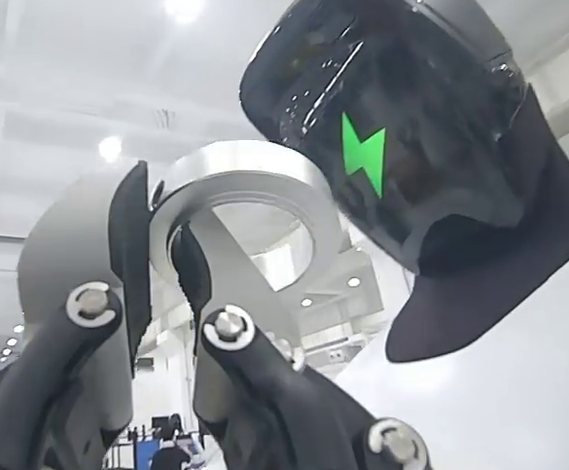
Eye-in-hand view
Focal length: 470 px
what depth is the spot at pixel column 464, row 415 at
25.1 centimetres.

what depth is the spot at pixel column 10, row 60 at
501.9 centimetres.

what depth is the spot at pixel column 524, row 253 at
32.4 centimetres.

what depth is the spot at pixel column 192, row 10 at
521.0 centimetres.

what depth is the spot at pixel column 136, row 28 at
518.8 centimetres.

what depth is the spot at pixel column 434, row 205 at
34.4 centimetres.

